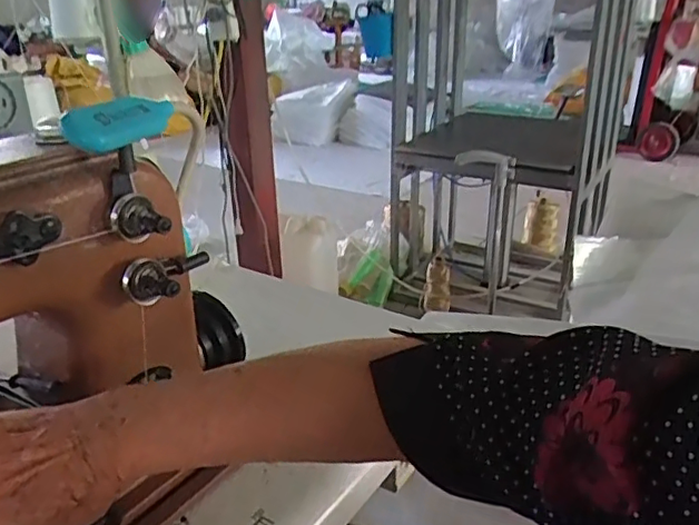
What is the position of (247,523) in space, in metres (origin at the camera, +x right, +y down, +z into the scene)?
(-0.077, 0.198, 0.472)

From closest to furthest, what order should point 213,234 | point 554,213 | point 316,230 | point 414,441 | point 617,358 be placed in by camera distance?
point 617,358
point 414,441
point 316,230
point 554,213
point 213,234

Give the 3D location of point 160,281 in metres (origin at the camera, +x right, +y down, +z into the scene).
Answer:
(-0.131, 0.013, 0.431)

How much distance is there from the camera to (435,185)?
2549 millimetres

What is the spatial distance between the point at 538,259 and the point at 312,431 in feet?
7.28

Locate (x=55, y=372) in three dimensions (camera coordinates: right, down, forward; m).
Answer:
(-0.212, 0.079, 0.448)

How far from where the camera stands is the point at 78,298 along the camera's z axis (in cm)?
41.9

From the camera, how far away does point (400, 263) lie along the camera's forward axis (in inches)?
92.43

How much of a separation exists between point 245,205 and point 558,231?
4.322 ft

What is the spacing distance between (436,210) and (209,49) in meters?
1.22

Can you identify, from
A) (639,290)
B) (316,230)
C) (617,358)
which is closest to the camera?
(617,358)

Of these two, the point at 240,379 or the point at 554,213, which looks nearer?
the point at 240,379

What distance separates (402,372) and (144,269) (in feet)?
0.67

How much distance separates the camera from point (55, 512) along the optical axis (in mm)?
325

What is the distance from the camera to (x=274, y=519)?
0.47m

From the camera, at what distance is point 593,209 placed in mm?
2144

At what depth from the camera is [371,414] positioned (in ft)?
1.13

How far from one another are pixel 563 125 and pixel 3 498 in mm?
2392

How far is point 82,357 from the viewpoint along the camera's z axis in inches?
17.34

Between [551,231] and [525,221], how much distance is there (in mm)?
109

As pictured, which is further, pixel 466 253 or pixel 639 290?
pixel 466 253

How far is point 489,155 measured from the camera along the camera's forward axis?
131.6cm

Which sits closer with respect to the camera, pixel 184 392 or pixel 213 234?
pixel 184 392
